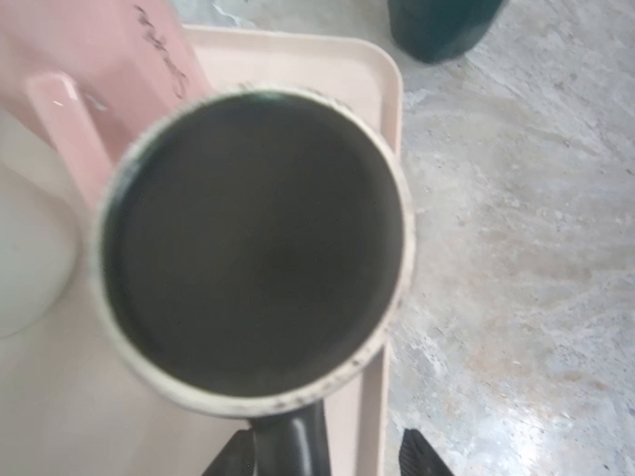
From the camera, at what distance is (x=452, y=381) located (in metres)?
0.149

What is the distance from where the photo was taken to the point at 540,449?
0.452 ft

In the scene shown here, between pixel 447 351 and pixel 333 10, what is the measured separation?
230 millimetres

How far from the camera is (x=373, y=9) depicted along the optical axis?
23.5 cm

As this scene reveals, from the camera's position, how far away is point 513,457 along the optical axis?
0.449 ft

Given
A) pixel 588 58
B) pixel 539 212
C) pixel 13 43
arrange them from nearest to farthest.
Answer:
pixel 13 43
pixel 539 212
pixel 588 58

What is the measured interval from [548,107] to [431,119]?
0.080 m

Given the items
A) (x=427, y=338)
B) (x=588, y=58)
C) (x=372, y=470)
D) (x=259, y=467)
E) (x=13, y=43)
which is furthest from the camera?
(x=588, y=58)

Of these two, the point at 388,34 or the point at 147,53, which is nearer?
the point at 147,53

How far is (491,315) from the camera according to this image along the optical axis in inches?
6.32

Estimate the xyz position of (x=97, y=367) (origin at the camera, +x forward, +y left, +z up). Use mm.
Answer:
(155, 111, -62)

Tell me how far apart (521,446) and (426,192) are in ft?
0.441

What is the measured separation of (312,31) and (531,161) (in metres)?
0.168

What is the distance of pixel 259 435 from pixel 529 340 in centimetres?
15.2

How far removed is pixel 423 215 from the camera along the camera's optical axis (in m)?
0.182

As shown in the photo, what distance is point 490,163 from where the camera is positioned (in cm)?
19.3

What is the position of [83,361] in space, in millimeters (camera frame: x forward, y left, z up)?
(156, 119, -59)

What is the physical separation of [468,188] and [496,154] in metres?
0.032

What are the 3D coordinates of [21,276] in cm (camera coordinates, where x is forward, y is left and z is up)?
(14.1, 13.2, -1.7)

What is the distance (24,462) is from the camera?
0.465ft

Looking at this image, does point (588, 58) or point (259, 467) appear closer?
point (259, 467)

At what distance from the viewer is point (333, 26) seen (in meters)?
0.229
